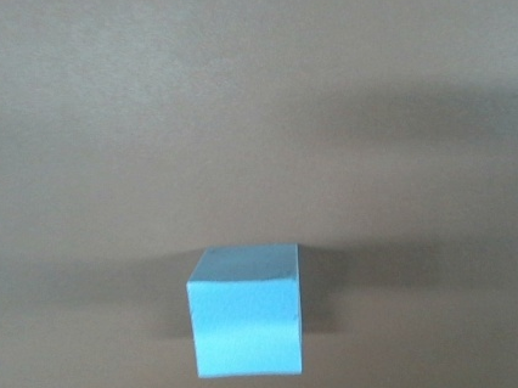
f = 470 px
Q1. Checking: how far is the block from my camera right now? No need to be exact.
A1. ~25cm

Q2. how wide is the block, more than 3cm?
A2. yes

